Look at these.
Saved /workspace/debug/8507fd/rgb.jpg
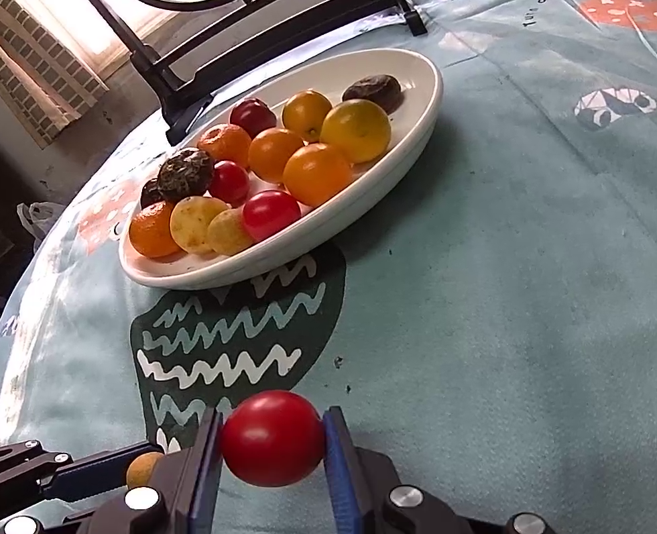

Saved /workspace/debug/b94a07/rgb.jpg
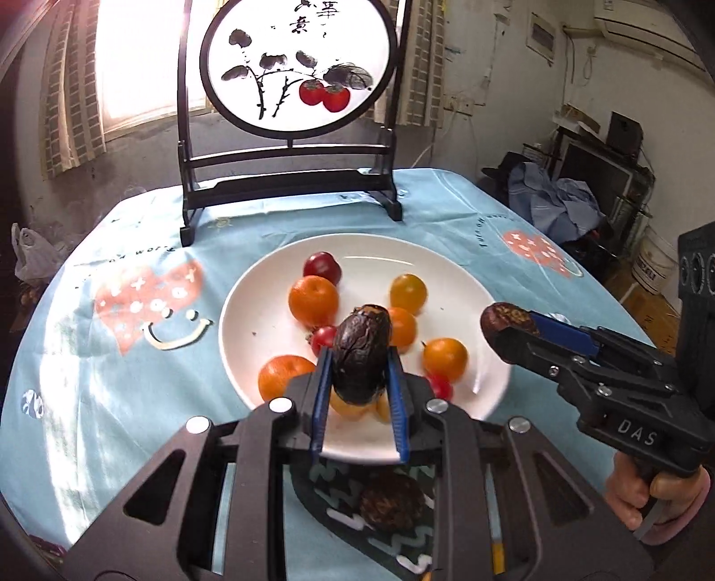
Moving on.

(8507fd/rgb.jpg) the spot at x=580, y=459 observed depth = 9.6 centimeters
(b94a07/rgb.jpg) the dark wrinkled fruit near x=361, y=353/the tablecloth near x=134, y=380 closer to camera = The dark wrinkled fruit
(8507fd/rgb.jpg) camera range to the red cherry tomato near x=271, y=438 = 10.2 centimeters
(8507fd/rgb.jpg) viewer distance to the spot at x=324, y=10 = 45.5 centimeters
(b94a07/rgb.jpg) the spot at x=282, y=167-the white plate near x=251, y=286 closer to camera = The white plate near x=251, y=286
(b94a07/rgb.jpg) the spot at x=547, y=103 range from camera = 101.4 centimeters
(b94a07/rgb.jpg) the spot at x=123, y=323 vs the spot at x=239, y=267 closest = The spot at x=123, y=323
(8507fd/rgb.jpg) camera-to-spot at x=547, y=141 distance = 19.0 centimeters
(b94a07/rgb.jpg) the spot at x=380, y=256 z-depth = 32.6 centimeters
